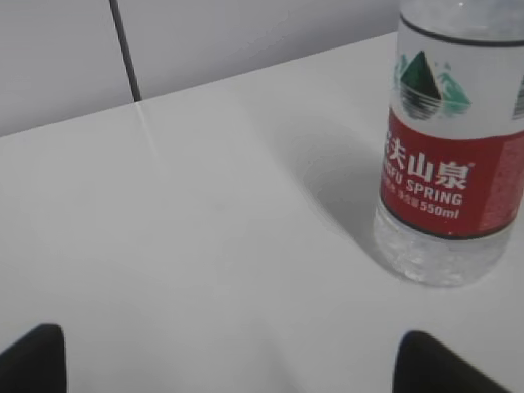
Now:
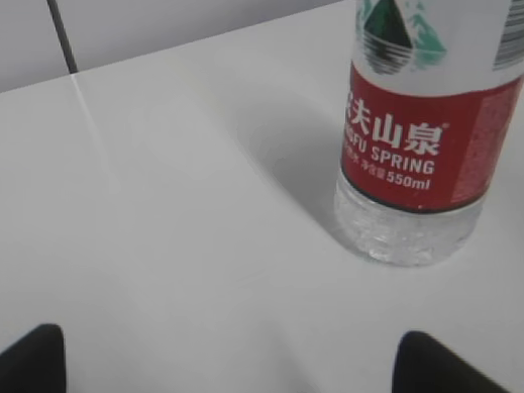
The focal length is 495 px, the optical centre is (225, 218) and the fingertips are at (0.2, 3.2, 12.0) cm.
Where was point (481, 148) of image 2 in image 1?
[504, 184]
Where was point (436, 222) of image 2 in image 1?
[466, 248]
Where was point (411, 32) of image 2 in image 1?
[440, 87]
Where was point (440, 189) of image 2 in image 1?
[468, 219]
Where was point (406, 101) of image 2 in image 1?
[436, 142]
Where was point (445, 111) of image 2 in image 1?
[471, 152]
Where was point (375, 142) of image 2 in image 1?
[409, 176]
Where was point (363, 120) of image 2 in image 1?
[399, 156]
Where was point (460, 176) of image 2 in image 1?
[486, 208]
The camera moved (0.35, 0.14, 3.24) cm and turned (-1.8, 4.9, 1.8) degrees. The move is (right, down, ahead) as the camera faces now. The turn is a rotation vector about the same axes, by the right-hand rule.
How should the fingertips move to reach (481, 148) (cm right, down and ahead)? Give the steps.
Match in image 1: (504, 184)
Lens distortion: small
Corrected for the turn = (504, 184) rotated by (1.8, -4.9, -1.8) degrees = (450, 162)
Disparity in x = 450 − 481 = -31 px
Pixels from centre = 450 − 225 = 225 px
Depth = (focal length × move right − pixels from centre × move ahead) ÷ disparity = (495 × 0.35 − 225 × 3.24) ÷ (-31) = (173.25 − 729) ÷ (-31) = -555.75 ÷ (-31) = 17.9 cm
Right of the camera ≈ 9.1 cm
Down from the camera ≈ -2.5 cm
Offset = (right, down, depth) − fingertips = (9.1, -2.5, 17.9) − (0.2, 3.2, 12.0) = (8.9, -5.7, 5.9) cm
If I closed now, would that point be between the fingertips? no
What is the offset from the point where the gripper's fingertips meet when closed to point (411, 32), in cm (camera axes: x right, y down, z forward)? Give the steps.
Match in image 1: (440, 87)
Lens distortion: small
Corrected for the turn = (440, 87) rotated by (1.8, -4.9, -1.8) degrees = (389, 69)
Disparity in y = 69 − 32 = 37 px
Pixels from centre = 69 − 218 = -149 px
Depth = (focal length × move down − pixels from centre × move ahead) ÷ disparity = (495 × 0.14 − (-149) × 3.24) ÷ 37 = (69.3 − (-482.76)) ÷ 37 = 552.06 ÷ 37 = 14.9 cm
Right of the camera = (x − centre x) × depth ÷ focal length = (411 − 225) × 14.9 ÷ 495 = 5.6 cm
Down from the camera = (y − centre y) × depth ÷ focal length = (32 − 218) × 14.9 ÷ 495 = -5.6 cm
Offset = (right, down, depth) − fingertips = (5.6, -5.6, 14.9) − (0.2, 3.2, 12.0) = (5.4, -8.8, 2.9) cm
If I closed now, would that point be between the fingertips? no
